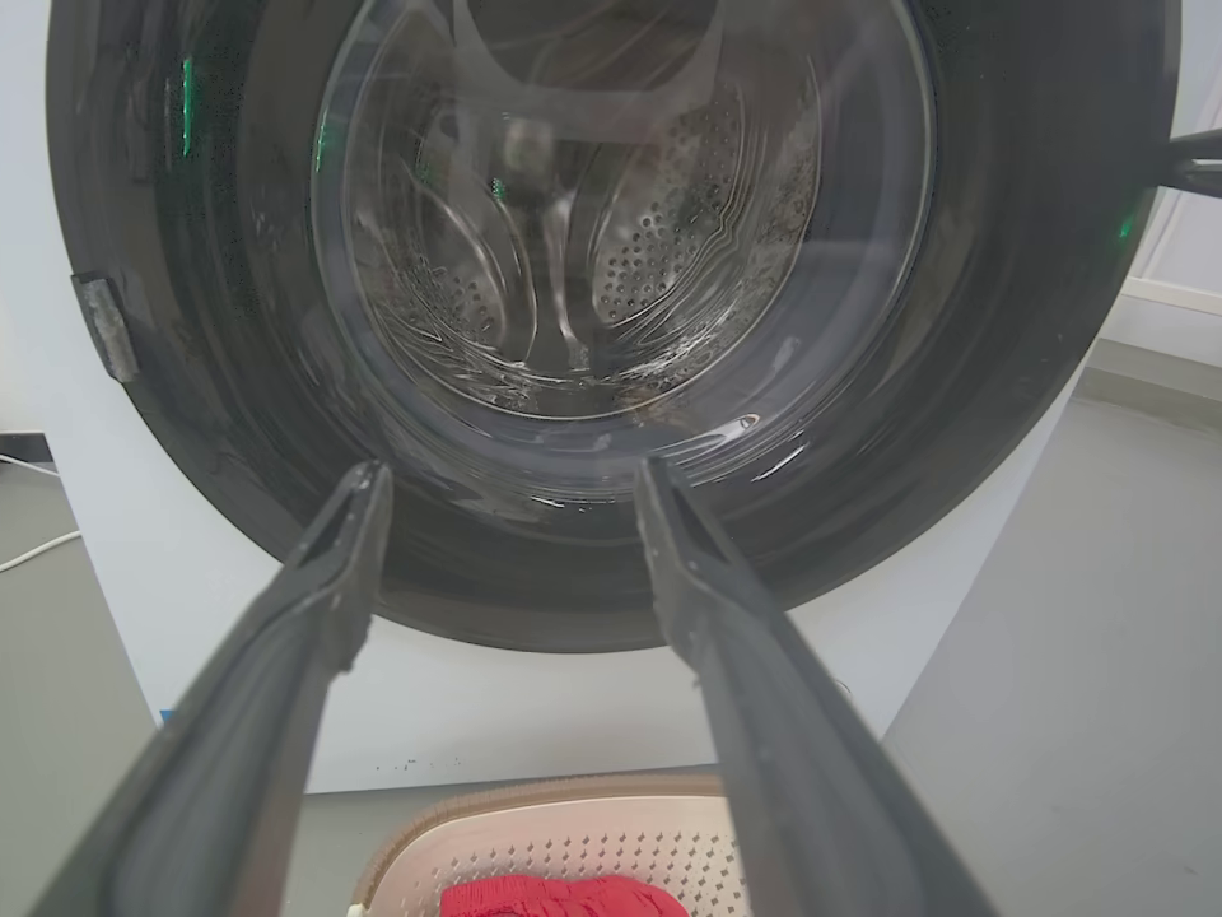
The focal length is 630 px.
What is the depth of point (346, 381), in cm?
33.1
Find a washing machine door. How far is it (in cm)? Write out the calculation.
Position in the image: (224, 382)
Edge pixels: (87, 327), (1099, 327)
Size in the image = 1099 - 87 = 1012 px
Physical size ≈ 49.2 cm
Distance = focal length × physical size / size in the image = 630 × 49.2 / 1012 = 30.6 cm
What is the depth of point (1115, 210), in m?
0.284
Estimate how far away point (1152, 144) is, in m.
0.268
